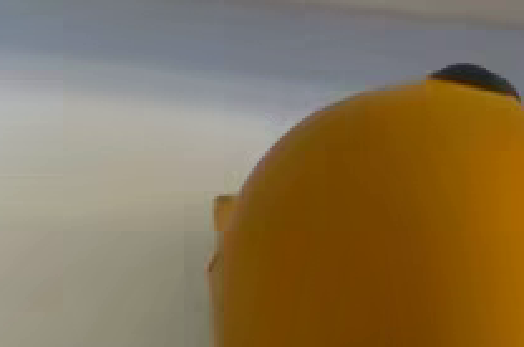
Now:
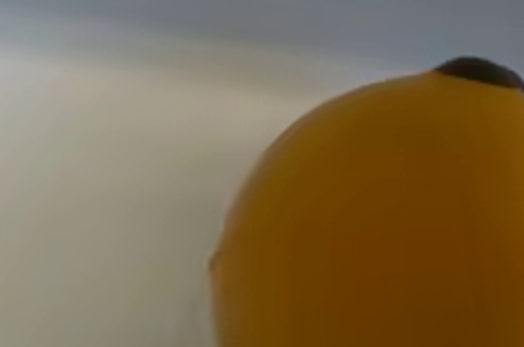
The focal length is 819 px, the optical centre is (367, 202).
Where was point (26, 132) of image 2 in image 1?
[57, 155]
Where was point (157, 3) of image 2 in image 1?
[163, 46]
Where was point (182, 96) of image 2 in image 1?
[194, 123]
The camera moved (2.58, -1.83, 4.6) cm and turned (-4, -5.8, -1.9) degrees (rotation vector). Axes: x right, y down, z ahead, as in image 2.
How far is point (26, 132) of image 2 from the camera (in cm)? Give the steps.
Same point in image 1: (57, 155)
Lens distortion: small
Without the rotation = (57, 155) rotated by (4, 5.8, 1.9) degrees = (149, 91)
Shift in x = 149 - 26 = 123 px
Pixels from centre = 149 - 367 = -218 px
Depth = (focal length * move right - pixels from centre * move ahead) / shift = (819 * 2.58 - (-218) * 4.6) / 123 = (2113.02 - (-1002.8)) / 123 = 3115.82 / 123 = 25.3 cm
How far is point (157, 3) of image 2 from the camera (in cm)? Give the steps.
Same point in image 1: (163, 46)
Lens distortion: small
Without the rotation = (163, 46) rotated by (4, 5.8, 1.9) degrees = (253, -16)
Shift in x = 253 - 157 = 96 px
Pixels from centre = 253 - 367 = -114 px
Depth = (focal length * move right - pixels from centre * move ahead) / shift = (819 * 2.58 - (-114) * 4.6) / 96 = (2113.02 - (-524.4)) / 96 = 2637.42 / 96 = 27.5 cm
